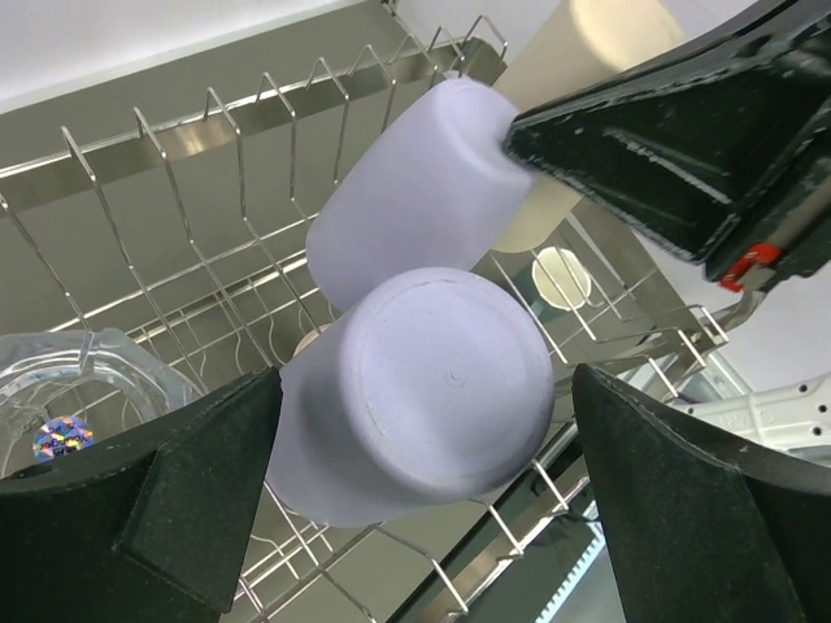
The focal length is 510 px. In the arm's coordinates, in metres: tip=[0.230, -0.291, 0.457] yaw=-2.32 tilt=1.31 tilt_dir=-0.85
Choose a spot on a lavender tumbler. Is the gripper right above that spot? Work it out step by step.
Lavender tumbler: at (442, 352)
Going straight down, the gripper lands at: (425, 377)
Gap right in the image ≈ -0.004 m
Gap up in the image ≈ 0.001 m
Image right, in the arm's axes = (cos(yaw), sin(yaw)) = (cos(-2.32), sin(-2.32)) = (-0.681, -0.732)
Image up, in the arm's axes = (-sin(yaw), cos(yaw)) = (0.732, -0.681)
Move = gap right × image right + gap up × image up = -0.004 × (-0.681, -0.732) + 0.001 × (0.732, -0.681) = (0.003, 0.002) m
Goal = tip + move = (0.230, -0.291) + (0.003, 0.002) = (0.233, -0.289) m
Distance to move = √(0.003² + 0.002²) = 0.004 m
Lined up (within 0.02 m)? 0.004 < 0.02, so yes
